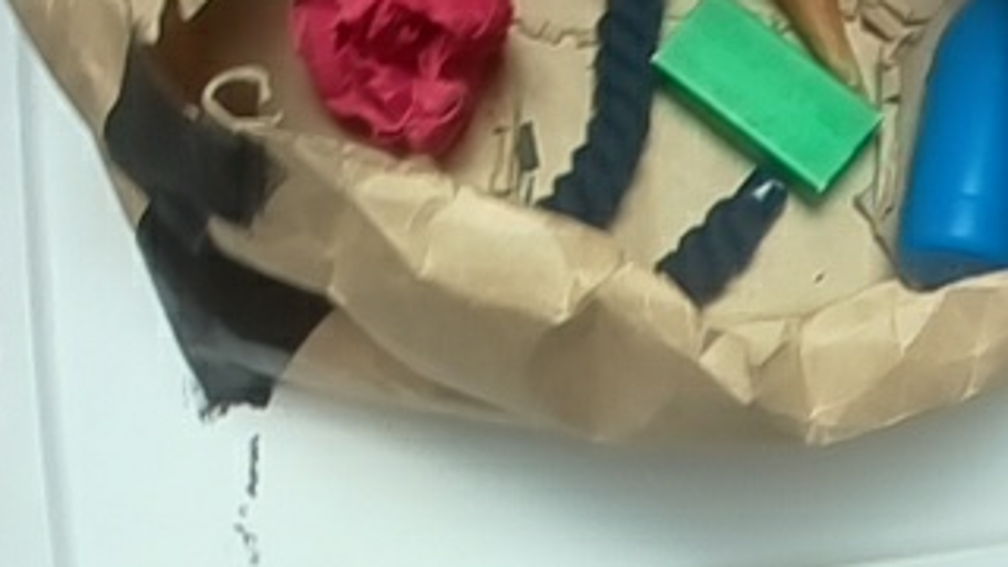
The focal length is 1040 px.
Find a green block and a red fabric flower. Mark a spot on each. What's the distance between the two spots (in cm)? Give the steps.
Green block: pixel (763, 86), depth ≈ 28.9 cm
Red fabric flower: pixel (398, 33), depth ≈ 27.0 cm
Gap across the image ≈ 9.9 cm
Depth gap = 28.9 - 27.0 = 1.9 cm
Total distance = √(gap across the image² + depth gap²) = √(9.9² + 1.9²) = 10.1 cm
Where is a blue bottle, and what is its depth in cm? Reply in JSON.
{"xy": [978, 121], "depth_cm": 27.5}
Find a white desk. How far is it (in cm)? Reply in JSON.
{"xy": [694, 511], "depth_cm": 29.7}
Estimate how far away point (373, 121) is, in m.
0.29
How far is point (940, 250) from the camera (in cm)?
27.4
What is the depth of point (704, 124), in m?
0.30
